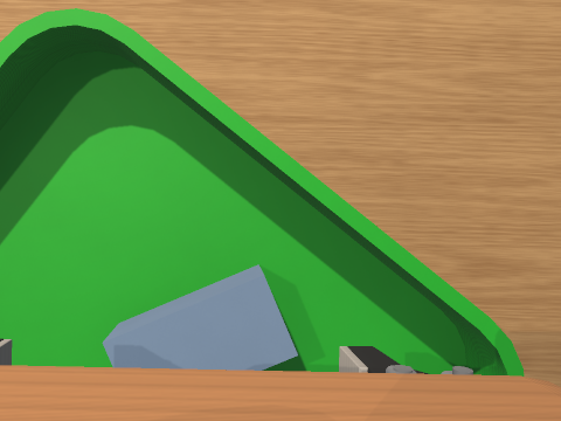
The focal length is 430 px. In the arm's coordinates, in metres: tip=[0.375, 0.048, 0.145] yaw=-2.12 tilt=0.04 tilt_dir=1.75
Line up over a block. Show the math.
Block: pixel (207, 330)
Where the gripper would land: (189, 319)
Offset right in the image ≈ 0.008 m
Offset up in the image ≈ -0.005 m
Image right, in the arm's axes = (cos(yaw), sin(yaw)) = (cos(-2.12), sin(-2.12)) = (-0.522, -0.853)
Image up, in the arm's axes = (-sin(yaw), cos(yaw)) = (0.853, -0.522)
Move = offset right * image right + offset up * image up = 0.008 * (-0.522, -0.853) + (-0.005) * (0.853, -0.522) = (-0.008, -0.004) m
New position = tip + move = (0.375, 0.048) + (-0.008, -0.004) = (0.367, 0.044) m
Distance to move = sqrt((-0.008)^2 + (-0.004)^2) = 0.009 m
Lined up already (within 0.02 m)? 0.009 < 0.02, so yes
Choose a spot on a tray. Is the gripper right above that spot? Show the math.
Tray: pixel (126, 221)
Where the gripper would land: (189, 319)
Offset right in the image ≈ -0.035 m
Offset up in the image ≈ 0.040 m
Image right, in the arm's axes = (cos(yaw), sin(yaw)) = (cos(-2.12), sin(-2.12)) = (-0.522, -0.853)
Image up, in the arm's axes = (-sin(yaw), cos(yaw)) = (0.853, -0.522)
Move = offset right * image right + offset up * image up = -0.035 * (-0.522, -0.853) + 0.040 * (0.853, -0.522) = (0.052, 0.009) m
New position = tip + move = (0.375, 0.048) + (0.052, 0.009) = (0.427, 0.057) m
Distance to move = sqrt(0.052^2 + 0.009^2) = 0.053 m
Lined up (within 0.02 m)? 0.053 >= 0.02, so no
